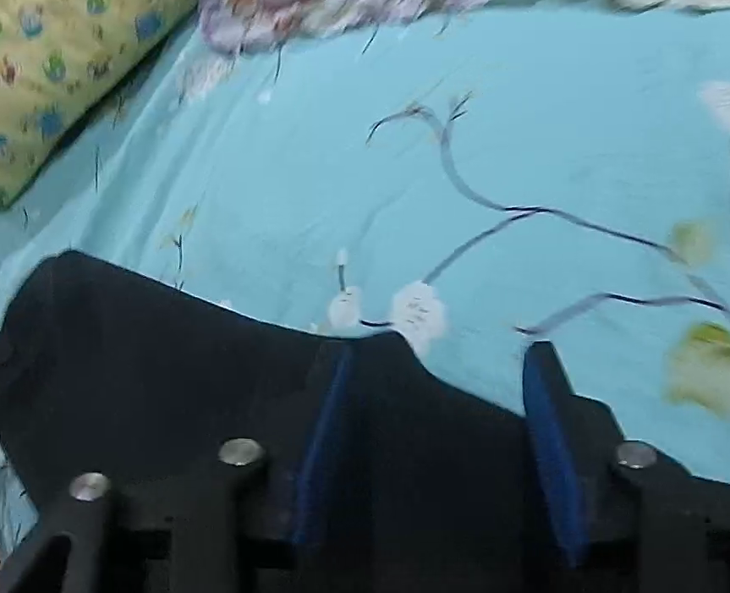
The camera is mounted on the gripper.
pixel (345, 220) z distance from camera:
25.0 centimetres
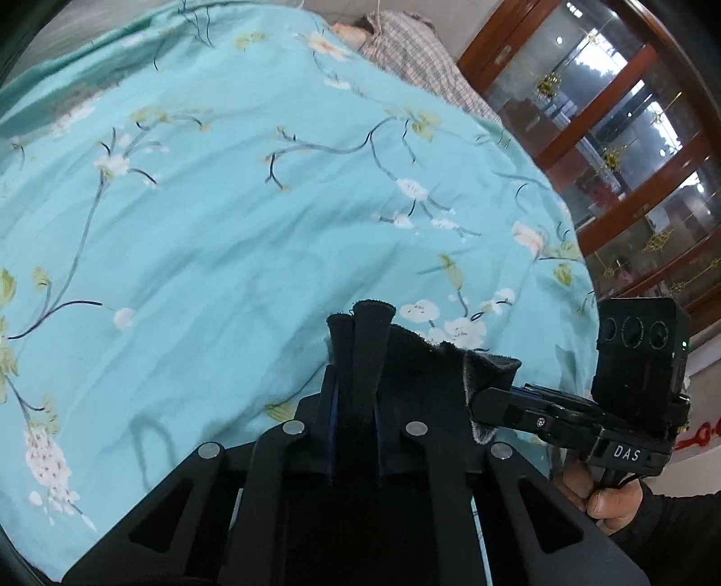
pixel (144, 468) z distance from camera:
8.2 centimetres
